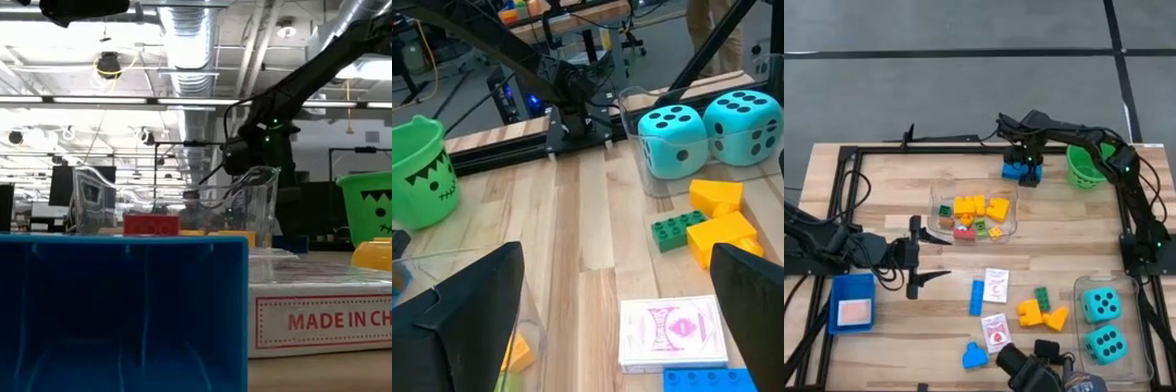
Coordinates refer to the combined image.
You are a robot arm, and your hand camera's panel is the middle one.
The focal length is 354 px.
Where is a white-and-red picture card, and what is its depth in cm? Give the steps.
Position in the image: (673, 331)
Edges: (669, 299), (674, 367)
Size in the image = √((674 - 669)² + (367 - 299)²) = 68 px
Real size ≈ 6.4 cm
Depth = focal length · real size / size in the image = 354 · 6.4 / 68 = 33.3 cm
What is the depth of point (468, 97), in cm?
364.8
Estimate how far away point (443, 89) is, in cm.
400.2
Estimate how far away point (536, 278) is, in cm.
43.7
